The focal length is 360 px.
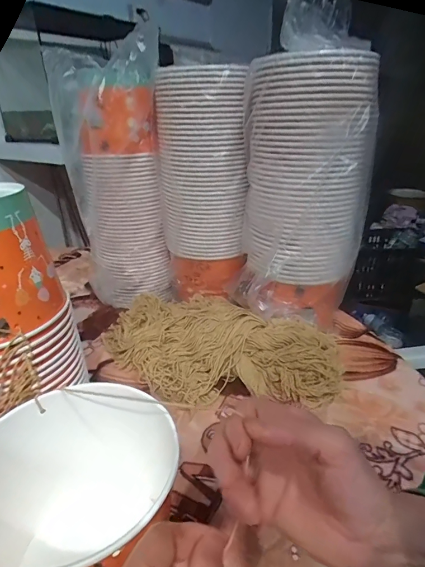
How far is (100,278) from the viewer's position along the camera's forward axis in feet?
2.464

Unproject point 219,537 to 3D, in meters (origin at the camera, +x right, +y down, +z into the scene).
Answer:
(0.004, 0.148, 0.211)

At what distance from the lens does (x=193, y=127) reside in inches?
22.18

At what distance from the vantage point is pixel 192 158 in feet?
1.918

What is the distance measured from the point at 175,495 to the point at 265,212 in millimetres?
377

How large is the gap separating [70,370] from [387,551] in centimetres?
35.3

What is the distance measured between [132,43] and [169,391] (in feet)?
1.679

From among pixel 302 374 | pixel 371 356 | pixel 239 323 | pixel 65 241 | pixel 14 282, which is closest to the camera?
pixel 14 282

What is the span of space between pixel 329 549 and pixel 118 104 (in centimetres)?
59.7

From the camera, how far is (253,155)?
52.6 cm

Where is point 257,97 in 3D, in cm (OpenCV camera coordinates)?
(6.0, -25.0, 48.6)

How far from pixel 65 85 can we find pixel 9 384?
1.706 feet

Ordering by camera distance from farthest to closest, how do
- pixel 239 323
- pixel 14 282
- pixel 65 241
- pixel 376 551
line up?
pixel 65 241
pixel 239 323
pixel 14 282
pixel 376 551

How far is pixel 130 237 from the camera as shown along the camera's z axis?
0.691 meters

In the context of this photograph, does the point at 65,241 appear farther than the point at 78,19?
Yes

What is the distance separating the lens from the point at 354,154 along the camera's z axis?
478 millimetres

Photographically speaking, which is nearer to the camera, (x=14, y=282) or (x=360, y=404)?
(x=14, y=282)

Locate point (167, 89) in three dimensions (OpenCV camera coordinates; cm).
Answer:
(-6.7, -28.9, 54.0)

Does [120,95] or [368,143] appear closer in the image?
[368,143]

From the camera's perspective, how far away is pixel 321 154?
47.6cm

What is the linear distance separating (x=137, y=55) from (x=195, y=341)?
0.428 meters

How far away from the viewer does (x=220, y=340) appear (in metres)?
0.523

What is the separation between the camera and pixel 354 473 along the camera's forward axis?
0.223 m
